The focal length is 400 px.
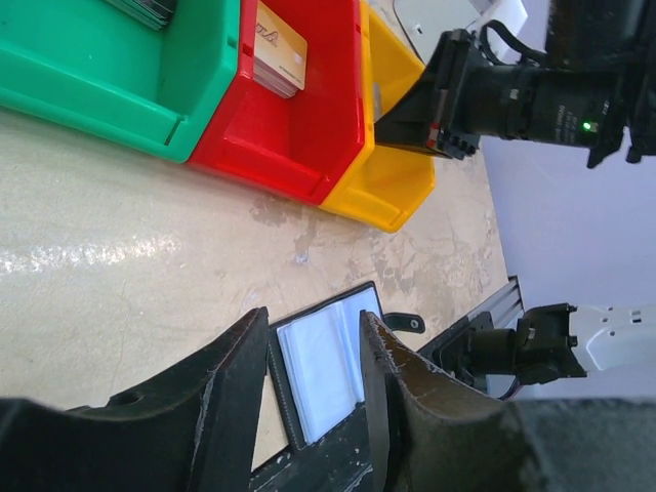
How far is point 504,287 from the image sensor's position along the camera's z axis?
0.753 metres

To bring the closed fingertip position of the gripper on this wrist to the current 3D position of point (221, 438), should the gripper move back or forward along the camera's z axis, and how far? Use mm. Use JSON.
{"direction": "back", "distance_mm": 65}

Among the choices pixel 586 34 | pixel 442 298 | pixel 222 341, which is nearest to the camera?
pixel 222 341

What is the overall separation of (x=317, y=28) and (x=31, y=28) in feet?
0.701

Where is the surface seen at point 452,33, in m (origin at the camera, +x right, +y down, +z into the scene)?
(0.094, -0.172, 0.315)

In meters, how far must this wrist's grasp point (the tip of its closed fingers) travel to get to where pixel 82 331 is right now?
0.147

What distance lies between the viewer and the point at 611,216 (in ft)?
2.271

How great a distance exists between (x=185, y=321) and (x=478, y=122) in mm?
266

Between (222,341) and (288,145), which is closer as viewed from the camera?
(222,341)

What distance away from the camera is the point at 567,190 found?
2.380 ft

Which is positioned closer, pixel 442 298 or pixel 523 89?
pixel 523 89

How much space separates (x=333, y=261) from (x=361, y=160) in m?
0.110

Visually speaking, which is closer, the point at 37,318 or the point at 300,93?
the point at 37,318

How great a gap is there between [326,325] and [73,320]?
199 mm

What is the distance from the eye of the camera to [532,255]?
0.782 meters

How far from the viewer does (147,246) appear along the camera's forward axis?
250 millimetres

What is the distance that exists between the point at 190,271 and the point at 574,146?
28.7 centimetres

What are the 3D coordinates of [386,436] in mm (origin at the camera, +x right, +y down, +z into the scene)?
(10, 36, 76)

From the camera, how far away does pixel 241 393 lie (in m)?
0.099

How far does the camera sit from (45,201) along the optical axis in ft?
0.693

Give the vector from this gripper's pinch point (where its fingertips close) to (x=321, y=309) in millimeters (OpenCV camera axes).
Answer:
(-4, 29, 208)

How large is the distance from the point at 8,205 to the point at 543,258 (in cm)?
80.9

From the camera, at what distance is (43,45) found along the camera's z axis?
221 millimetres

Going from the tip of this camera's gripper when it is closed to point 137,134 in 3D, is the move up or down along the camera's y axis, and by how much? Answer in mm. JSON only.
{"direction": "up", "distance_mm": 88}

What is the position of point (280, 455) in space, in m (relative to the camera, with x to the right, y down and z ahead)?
(-0.041, 0.157, 0.302)

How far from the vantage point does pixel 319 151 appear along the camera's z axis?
33.0 centimetres

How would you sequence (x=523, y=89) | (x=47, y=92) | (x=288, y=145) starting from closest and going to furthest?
(x=47, y=92) < (x=523, y=89) < (x=288, y=145)
